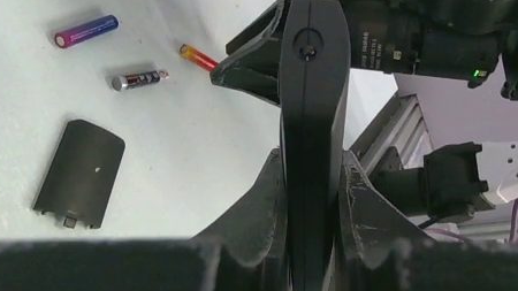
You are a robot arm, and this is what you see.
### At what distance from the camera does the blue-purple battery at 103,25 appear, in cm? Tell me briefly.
Around 28.8 cm.

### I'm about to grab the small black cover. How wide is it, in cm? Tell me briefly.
3.6 cm or so.

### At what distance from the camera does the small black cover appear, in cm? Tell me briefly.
Maybe 25.6 cm.

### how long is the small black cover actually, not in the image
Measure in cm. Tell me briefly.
5.8 cm end to end.

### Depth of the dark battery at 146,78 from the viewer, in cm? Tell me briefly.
Looks like 31.0 cm.

